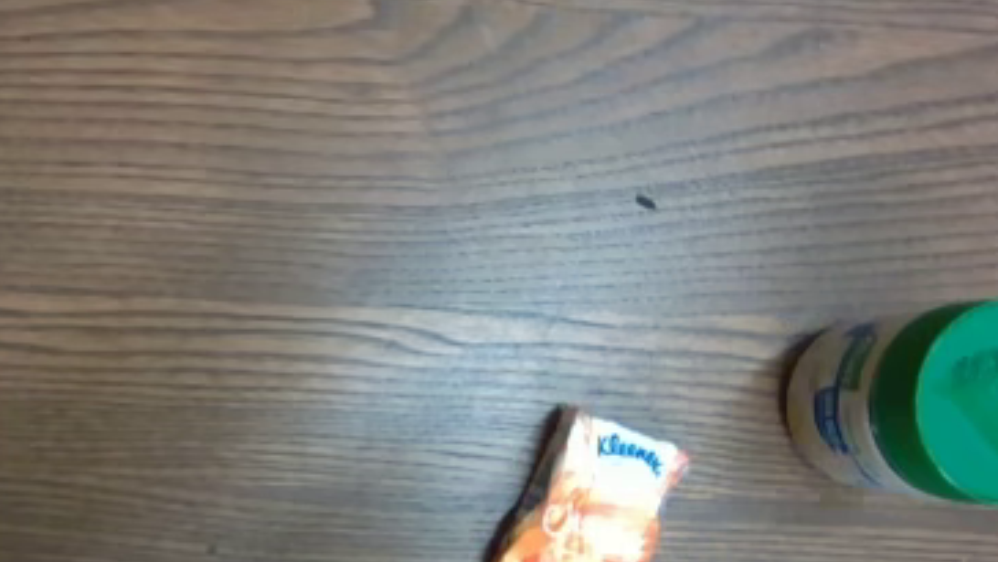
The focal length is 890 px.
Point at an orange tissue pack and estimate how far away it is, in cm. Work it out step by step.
Position in the image: (585, 522)
Endpoints: (524, 495), (655, 544)
Span in the image = sqrt((655 - 524)**2 + (544 - 495)**2) = 140 px
True span ~ 5.1 cm
Distance = focal length * true span / span in the image = 890 * 5.1 / 140 = 32.4 cm
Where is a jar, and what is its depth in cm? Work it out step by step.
Position in the image: (950, 398)
Endpoints: (951, 305), (951, 500)
Span in the image = 500 - 305 = 195 px
True span ~ 6.1 cm
Distance = focal length * true span / span in the image = 890 * 6.1 / 195 = 27.8 cm
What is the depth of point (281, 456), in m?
0.351
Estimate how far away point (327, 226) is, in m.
0.351
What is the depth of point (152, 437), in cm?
34.9
